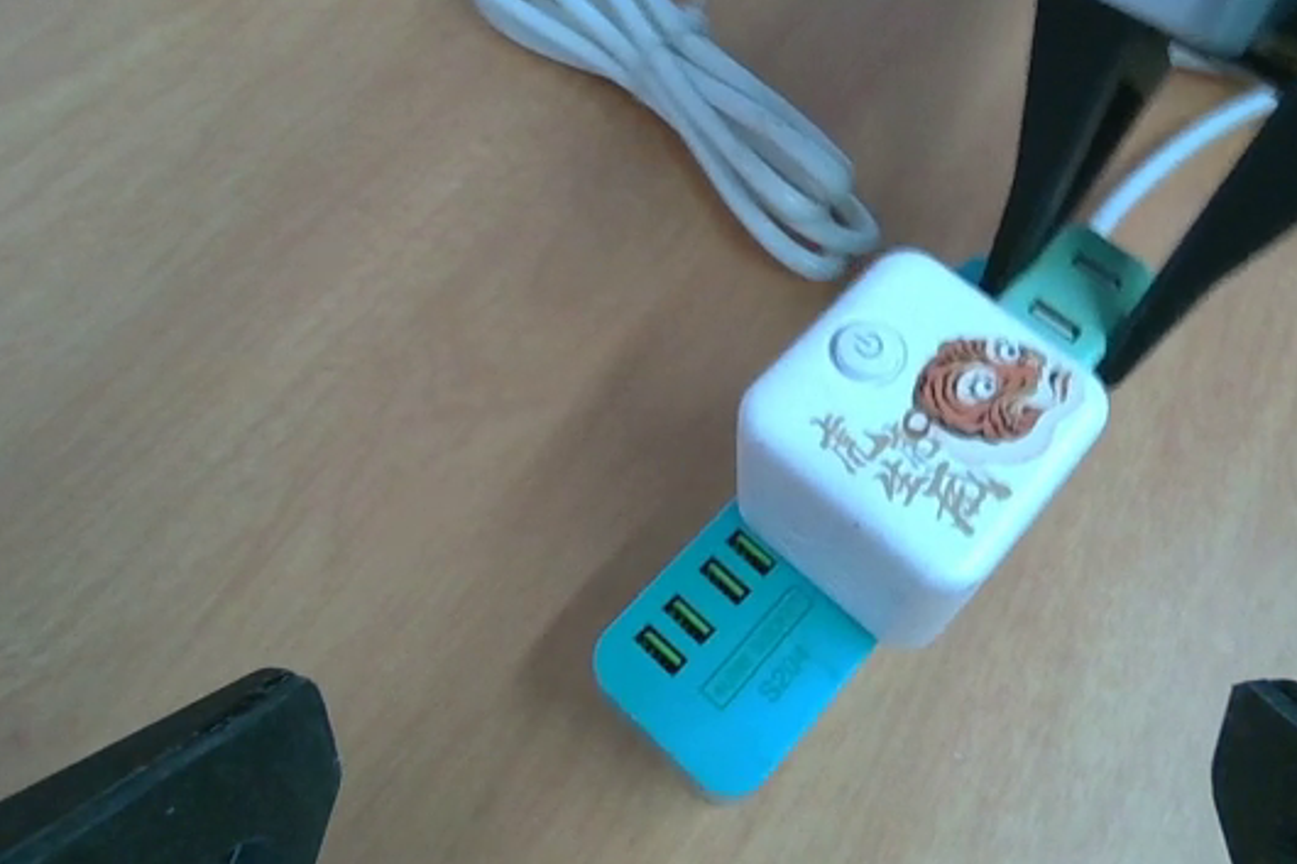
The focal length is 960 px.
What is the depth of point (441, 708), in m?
0.235
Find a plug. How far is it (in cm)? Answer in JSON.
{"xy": [906, 441], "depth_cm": 17.7}
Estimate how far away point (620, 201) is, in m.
0.304
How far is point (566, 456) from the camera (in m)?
0.267
